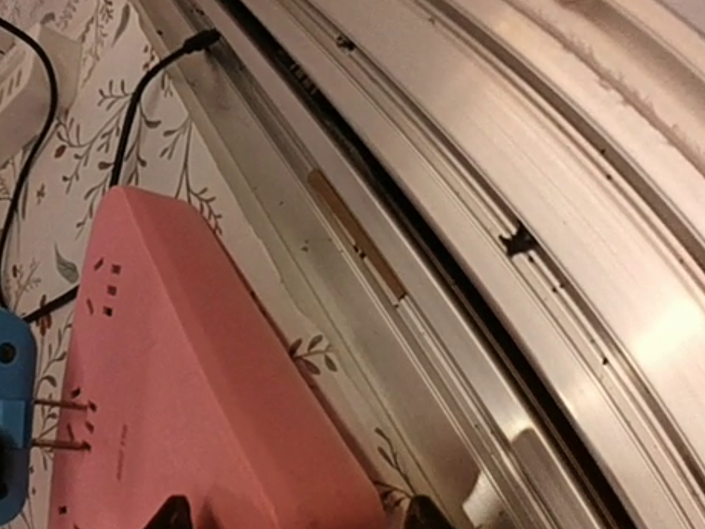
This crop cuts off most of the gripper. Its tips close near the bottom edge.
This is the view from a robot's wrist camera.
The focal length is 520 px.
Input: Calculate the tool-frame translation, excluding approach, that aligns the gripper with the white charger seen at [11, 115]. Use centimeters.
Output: It's 16.2 cm left and 4.8 cm up.
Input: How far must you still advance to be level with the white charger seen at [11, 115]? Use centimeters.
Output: About 20.3 cm.
